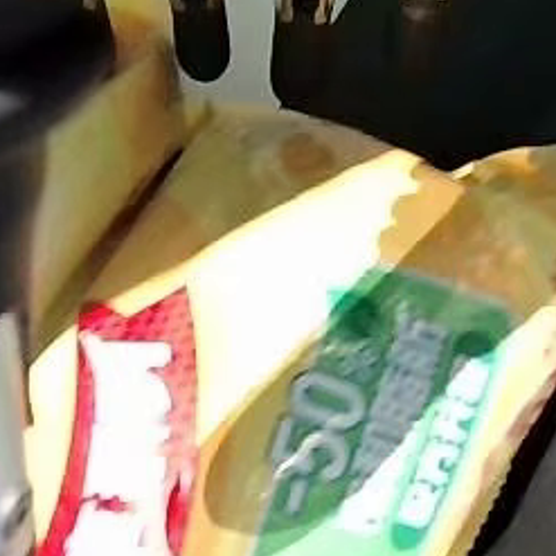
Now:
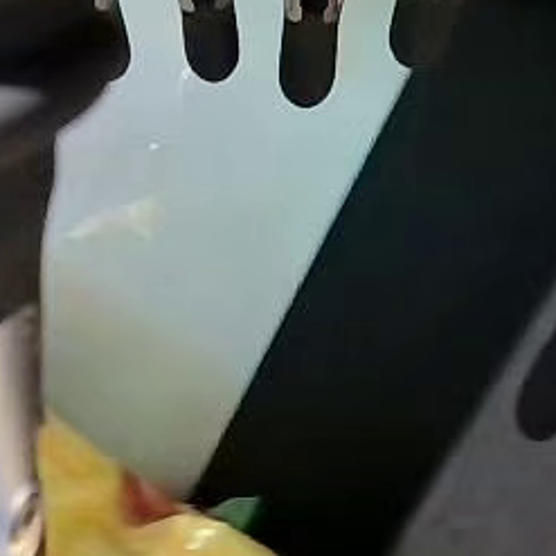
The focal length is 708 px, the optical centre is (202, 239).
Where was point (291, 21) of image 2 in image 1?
on the gripper
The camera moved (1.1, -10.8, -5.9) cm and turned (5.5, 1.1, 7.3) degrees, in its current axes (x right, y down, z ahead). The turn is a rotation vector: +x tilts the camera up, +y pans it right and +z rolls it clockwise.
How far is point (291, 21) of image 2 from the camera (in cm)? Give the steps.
In image 1: it moves with the camera, so can't triangulate
Estimated depth ≈ 15.8 cm
